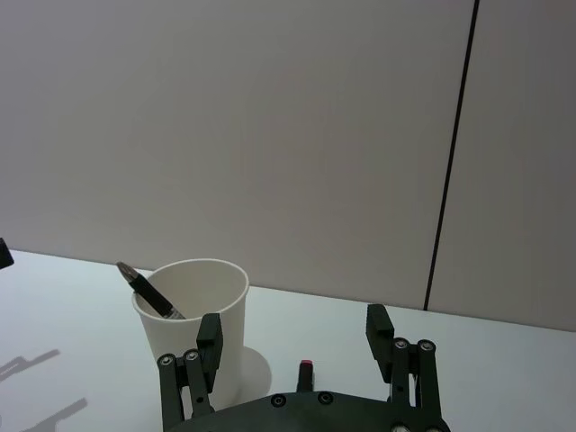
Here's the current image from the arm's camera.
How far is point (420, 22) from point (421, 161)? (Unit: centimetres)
13 cm
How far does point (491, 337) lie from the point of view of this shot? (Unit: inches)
15 in
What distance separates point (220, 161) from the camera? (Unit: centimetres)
43 cm
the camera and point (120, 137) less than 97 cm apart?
yes
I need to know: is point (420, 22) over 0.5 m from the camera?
no
